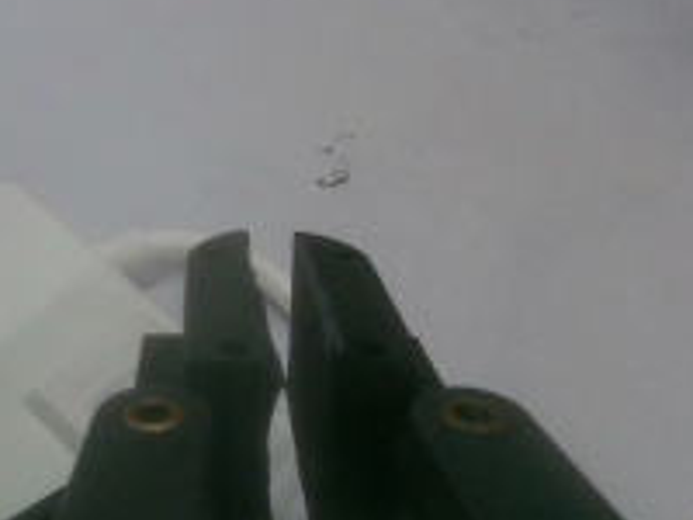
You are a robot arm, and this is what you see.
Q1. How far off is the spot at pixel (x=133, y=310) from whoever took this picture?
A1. 13.8 cm

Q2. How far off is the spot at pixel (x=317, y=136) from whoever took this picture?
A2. 23.7 cm

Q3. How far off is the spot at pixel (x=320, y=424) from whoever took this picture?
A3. 8.4 cm

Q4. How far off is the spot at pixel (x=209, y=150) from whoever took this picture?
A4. 21.5 cm

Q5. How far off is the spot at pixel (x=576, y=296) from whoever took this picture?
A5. 23.0 cm

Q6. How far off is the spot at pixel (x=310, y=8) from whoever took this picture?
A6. 28.9 cm

